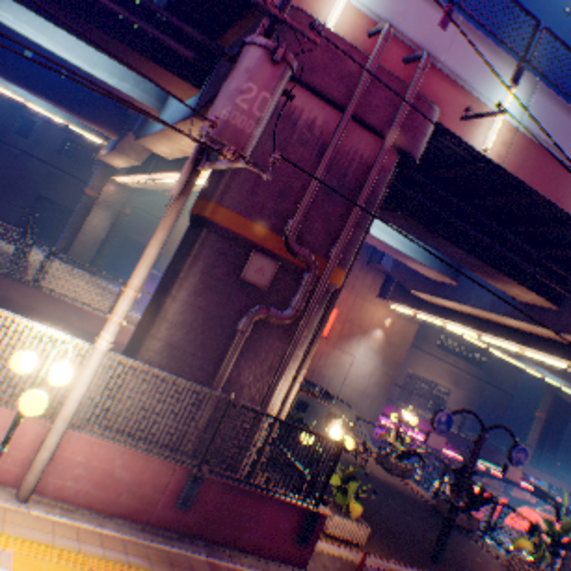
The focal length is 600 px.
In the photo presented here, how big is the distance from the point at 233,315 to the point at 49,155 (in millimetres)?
42188

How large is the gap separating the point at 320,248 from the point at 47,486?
609 cm

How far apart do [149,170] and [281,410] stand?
54.2ft

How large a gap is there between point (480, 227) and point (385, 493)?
28.3 ft

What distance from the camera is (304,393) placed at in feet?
76.2

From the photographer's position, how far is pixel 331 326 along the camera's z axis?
105 feet

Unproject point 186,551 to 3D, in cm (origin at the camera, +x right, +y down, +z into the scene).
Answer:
(-146, 392, 996)

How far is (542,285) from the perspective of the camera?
20014 millimetres

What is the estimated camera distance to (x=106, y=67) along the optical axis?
1878 centimetres

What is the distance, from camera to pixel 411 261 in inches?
995

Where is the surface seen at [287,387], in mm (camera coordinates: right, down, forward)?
(81, 1935, 12455)

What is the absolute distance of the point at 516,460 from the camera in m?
15.3

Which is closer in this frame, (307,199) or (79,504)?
(79,504)

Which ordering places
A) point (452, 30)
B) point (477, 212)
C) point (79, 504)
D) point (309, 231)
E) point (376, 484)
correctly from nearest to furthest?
point (79, 504), point (309, 231), point (452, 30), point (477, 212), point (376, 484)

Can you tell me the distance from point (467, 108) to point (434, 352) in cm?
5484

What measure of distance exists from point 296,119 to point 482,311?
15.0 metres

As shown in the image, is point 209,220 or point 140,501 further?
point 209,220

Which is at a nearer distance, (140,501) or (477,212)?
(140,501)

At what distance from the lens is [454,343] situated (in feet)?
222

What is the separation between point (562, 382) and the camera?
170ft

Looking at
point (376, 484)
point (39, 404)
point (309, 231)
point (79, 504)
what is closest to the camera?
point (39, 404)

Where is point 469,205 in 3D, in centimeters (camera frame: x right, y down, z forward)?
(587, -261, 1839)

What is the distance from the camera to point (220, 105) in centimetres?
810
